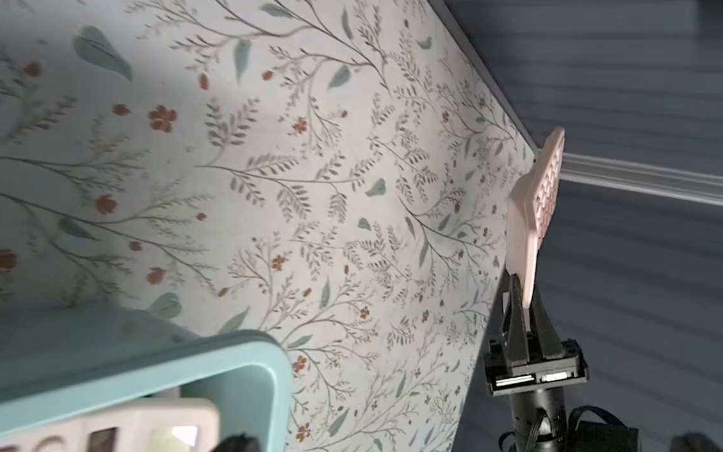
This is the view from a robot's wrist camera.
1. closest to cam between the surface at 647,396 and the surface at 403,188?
The surface at 403,188
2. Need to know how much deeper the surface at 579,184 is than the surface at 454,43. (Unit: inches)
10.4 in
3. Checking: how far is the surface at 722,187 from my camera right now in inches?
23.9 in
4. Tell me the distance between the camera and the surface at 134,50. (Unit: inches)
11.8 in
